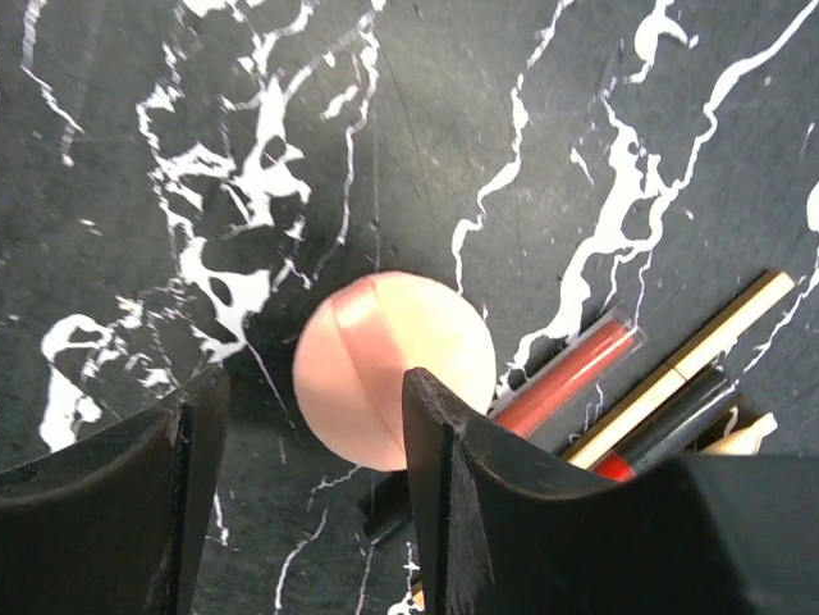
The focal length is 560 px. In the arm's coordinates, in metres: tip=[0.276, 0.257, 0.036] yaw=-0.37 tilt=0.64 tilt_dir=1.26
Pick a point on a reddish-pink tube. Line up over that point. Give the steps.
Reddish-pink tube: pixel (567, 376)
Going straight down, the gripper lands at: (314, 366)
Error right in the image: about 0.074 m
Error up in the image: about -0.003 m
Image right, in the arm's axes = (cos(yaw), sin(yaw)) = (cos(-0.37), sin(-0.37)) = (0.932, -0.362)
Image up, in the arm's axes = (-sin(yaw), cos(yaw)) = (0.362, 0.932)
Move = error right * image right + error up * image up = 0.074 * (0.932, -0.362) + (-0.003) * (0.362, 0.932) = (0.068, -0.030) m
Goal = tip + move = (0.276, 0.257) + (0.068, -0.030) = (0.344, 0.227) m
Length of the move = sqrt(0.068^2 + (-0.030)^2) = 0.074 m
Lined up already (within 0.02 m)? 0.074 >= 0.02, so no
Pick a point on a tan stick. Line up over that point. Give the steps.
Tan stick: pixel (681, 354)
Going straight down, the gripper lands at: (314, 366)
Error right in the image: about 0.110 m
Error up in the image: about 0.001 m
Image right, in the arm's axes = (cos(yaw), sin(yaw)) = (cos(-0.37), sin(-0.37)) = (0.932, -0.362)
Image up, in the arm's axes = (-sin(yaw), cos(yaw)) = (0.362, 0.932)
Move = error right * image right + error up * image up = 0.110 * (0.932, -0.362) + 0.001 * (0.362, 0.932) = (0.103, -0.039) m
Goal = tip + move = (0.276, 0.257) + (0.103, -0.039) = (0.379, 0.218) m
Length of the move = sqrt(0.103^2 + (-0.039)^2) = 0.110 m
Lined up already (within 0.02 m)? 0.110 >= 0.02, so no
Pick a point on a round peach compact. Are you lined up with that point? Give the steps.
Round peach compact: pixel (381, 365)
Going straight down, the gripper lands at: (314, 366)
Error right in the image: about 0.019 m
Error up in the image: about 0.001 m
Image right, in the arm's axes = (cos(yaw), sin(yaw)) = (cos(-0.37), sin(-0.37)) = (0.932, -0.362)
Image up, in the arm's axes = (-sin(yaw), cos(yaw)) = (0.362, 0.932)
Move = error right * image right + error up * image up = 0.019 * (0.932, -0.362) + 0.001 * (0.362, 0.932) = (0.018, -0.006) m
Goal = tip + move = (0.276, 0.257) + (0.018, -0.006) = (0.294, 0.251) m
Length of the move = sqrt(0.018^2 + (-0.006)^2) = 0.019 m
Lined up (within 0.02 m)? 0.019 < 0.02, so yes
